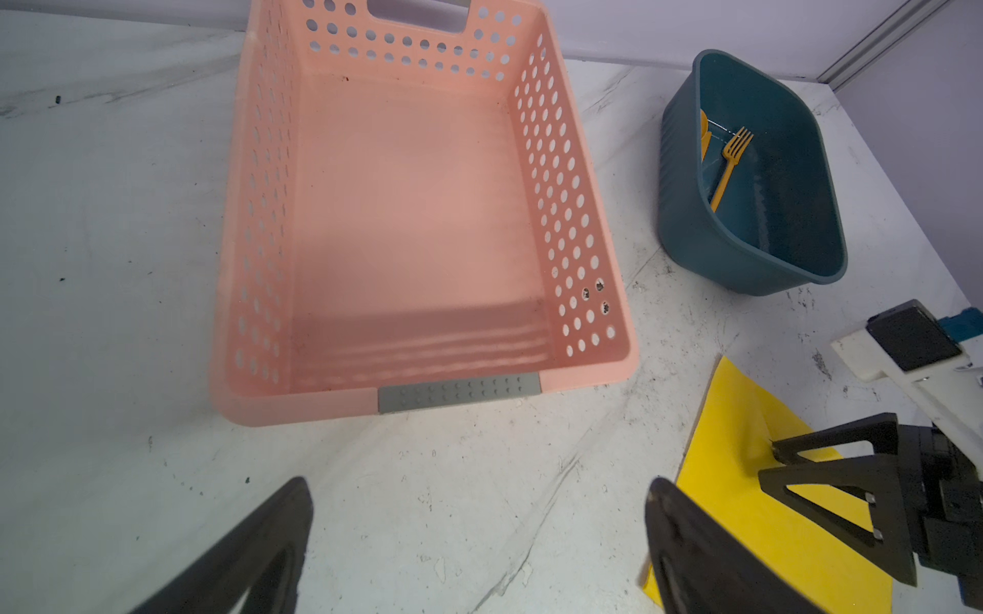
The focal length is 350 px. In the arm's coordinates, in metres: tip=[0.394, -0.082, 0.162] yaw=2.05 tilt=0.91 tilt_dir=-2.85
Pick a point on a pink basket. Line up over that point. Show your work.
Pink basket: at (559, 203)
Where the gripper would land: (426, 482)
Offset right in the picture ≈ 0.086 m
Offset up in the picture ≈ 0.183 m
Picture right, in the arm's axes = (cos(yaw), sin(yaw)) = (cos(2.05), sin(2.05)) = (-0.461, 0.887)
Picture up, in the arm's axes = (-sin(yaw), cos(yaw)) = (-0.887, -0.461)
Move = offset right * picture right + offset up * picture up = 0.086 * (-0.461, 0.887) + 0.183 * (-0.887, -0.461) = (-0.202, -0.008) m
New position = tip + move = (0.394, -0.082) + (-0.202, -0.008) = (0.192, -0.090) m
Distance to move = sqrt((-0.202)^2 + (-0.008)^2) = 0.202 m
Already lined up (within 0.02 m)? 0.202 >= 0.02, so no
